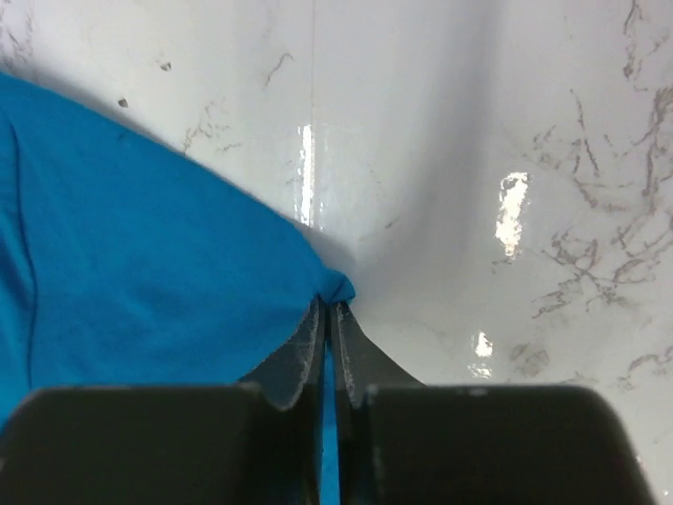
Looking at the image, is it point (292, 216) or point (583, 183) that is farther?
point (292, 216)

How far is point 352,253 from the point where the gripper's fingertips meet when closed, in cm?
2.3

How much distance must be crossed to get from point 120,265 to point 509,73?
15.2cm

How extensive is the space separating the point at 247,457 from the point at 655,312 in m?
0.142

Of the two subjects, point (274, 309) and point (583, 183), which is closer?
point (583, 183)

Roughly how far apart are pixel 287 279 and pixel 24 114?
113 mm

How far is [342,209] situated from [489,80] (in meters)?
0.059

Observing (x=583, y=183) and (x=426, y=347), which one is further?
(x=426, y=347)

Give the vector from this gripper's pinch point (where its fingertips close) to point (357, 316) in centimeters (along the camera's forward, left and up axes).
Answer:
(0.3, -1.0, -0.2)

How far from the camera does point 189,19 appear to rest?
5.12 inches

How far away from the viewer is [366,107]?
4.97 inches

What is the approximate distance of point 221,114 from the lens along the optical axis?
5.44 inches

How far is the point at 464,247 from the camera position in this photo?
5.26 inches

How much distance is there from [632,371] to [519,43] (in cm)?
11.0

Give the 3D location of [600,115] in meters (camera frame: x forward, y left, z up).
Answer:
(0.112, -0.073, 0.038)

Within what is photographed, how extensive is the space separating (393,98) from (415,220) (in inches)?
1.52

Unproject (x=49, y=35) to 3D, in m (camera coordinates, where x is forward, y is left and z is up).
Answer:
(0.144, 0.100, 0.077)

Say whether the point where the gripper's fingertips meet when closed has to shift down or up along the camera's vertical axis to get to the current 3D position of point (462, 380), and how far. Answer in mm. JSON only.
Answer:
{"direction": "down", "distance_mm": 26}

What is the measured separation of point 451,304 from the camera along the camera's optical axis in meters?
0.141

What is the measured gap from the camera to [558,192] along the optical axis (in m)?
0.121

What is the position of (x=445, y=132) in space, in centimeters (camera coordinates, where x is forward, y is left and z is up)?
(12.3, -3.3, 3.6)

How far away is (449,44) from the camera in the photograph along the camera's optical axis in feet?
0.378

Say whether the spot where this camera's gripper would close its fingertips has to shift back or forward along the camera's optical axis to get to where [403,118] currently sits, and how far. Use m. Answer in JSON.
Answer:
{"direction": "back", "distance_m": 0.024}

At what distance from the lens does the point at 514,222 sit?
127 mm

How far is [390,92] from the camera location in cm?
12.3
